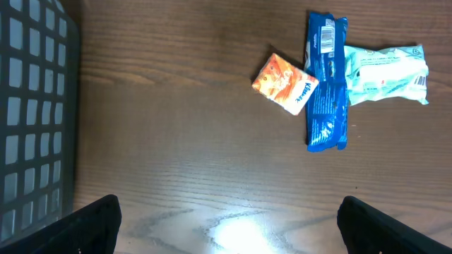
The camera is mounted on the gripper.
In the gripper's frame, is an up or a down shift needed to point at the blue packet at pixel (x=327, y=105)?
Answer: Move the gripper down.
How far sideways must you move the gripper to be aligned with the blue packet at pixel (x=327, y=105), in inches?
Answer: Around 5.1 in to the right.
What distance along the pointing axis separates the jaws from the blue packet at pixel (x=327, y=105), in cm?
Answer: Roughly 20.9 cm ahead of the tips.
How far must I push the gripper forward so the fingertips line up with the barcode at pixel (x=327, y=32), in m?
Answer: About 0.250 m along the axis.
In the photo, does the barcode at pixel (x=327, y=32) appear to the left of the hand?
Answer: No.
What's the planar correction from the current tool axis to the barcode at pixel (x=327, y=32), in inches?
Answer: Move 5.1 in to the right and 2.1 in up.
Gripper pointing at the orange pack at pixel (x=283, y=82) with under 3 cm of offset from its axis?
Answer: No.
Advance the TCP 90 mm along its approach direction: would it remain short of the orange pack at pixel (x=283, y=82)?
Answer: Yes.
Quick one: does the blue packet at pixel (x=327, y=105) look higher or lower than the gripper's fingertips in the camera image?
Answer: In the camera image, the blue packet at pixel (x=327, y=105) appears higher than the gripper's fingertips.
